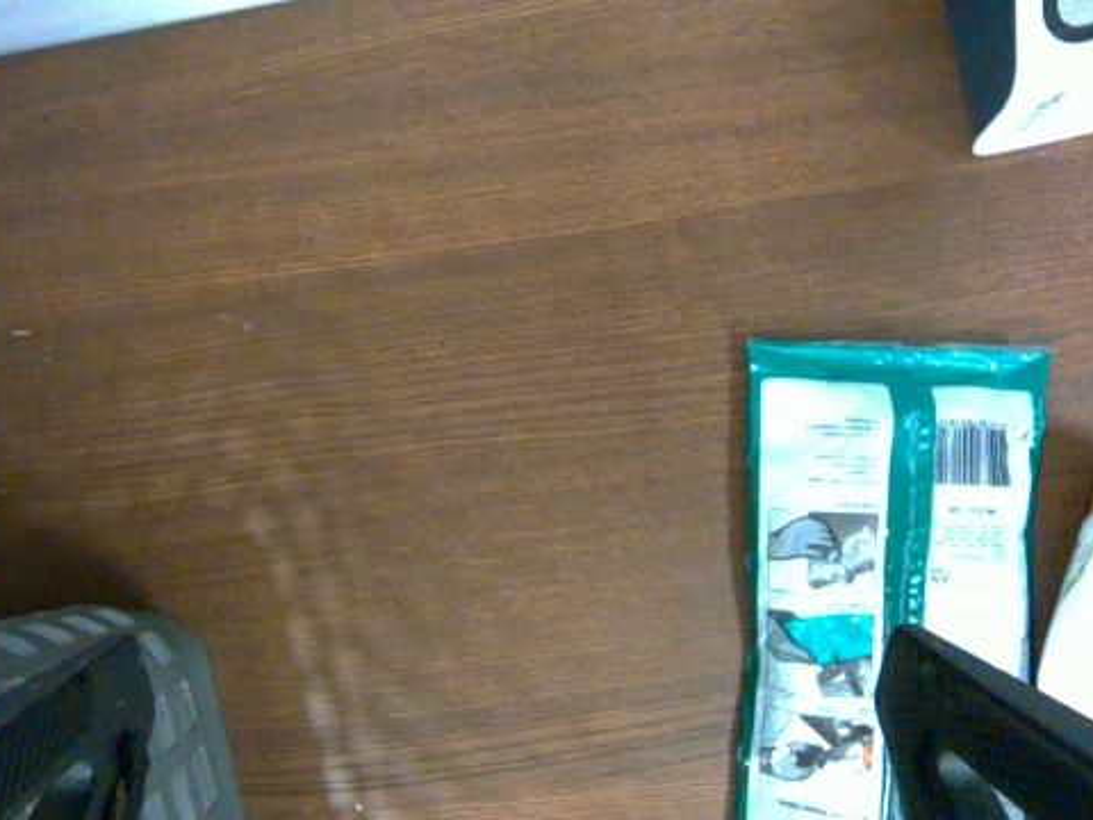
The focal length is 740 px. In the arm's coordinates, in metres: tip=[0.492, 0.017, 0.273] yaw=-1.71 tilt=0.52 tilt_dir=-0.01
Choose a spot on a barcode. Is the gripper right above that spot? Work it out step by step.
Barcode: pixel (968, 440)
Spot straight below the gripper: (559, 514)
Gap right in the image ≈ 0.193 m
Gap up in the image ≈ 0.037 m
Image right, in the arm's axes = (cos(yaw), sin(yaw)) = (cos(-1.71), sin(-1.71)) = (-0.139, -0.990)
Image up, in the arm's axes = (-sin(yaw), cos(yaw)) = (0.990, -0.139)
Move = gap right × image right + gap up × image up = 0.193 × (-0.139, -0.990) + 0.037 × (0.990, -0.139) = (0.010, -0.196) m
Goal = tip + move = (0.492, 0.017) + (0.010, -0.196) = (0.502, -0.179) m
Distance to move = √(0.010² + (-0.196)²) = 0.196 m
Lined up (within 0.02 m)? 0.196 ≥ 0.02, so no
